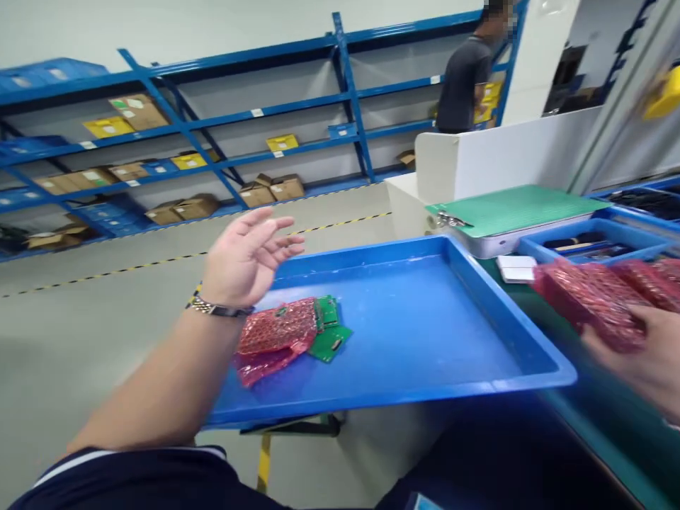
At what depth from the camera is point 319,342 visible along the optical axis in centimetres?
38.5

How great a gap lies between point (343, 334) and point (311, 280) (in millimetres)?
209

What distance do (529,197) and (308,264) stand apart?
0.585m

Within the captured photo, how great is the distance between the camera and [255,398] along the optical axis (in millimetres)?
331

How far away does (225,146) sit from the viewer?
3.089 m

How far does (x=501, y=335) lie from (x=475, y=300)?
0.289 feet

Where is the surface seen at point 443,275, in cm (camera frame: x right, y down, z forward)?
(22.4, 6.0, 45.6)

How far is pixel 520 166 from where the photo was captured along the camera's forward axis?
19.86 inches

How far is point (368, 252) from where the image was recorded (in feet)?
1.708

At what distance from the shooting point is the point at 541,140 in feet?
1.517

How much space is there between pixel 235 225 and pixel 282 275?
1.127 feet

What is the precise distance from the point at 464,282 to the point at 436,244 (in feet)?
0.434

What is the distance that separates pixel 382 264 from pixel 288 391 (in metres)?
0.358

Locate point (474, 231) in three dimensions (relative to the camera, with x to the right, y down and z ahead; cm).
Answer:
(27.0, -6.3, 41.6)

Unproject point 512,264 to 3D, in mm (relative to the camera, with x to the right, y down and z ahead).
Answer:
(349, 25, 411)

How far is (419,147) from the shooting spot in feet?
2.011

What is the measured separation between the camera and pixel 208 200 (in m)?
3.272

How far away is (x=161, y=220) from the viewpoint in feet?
11.694
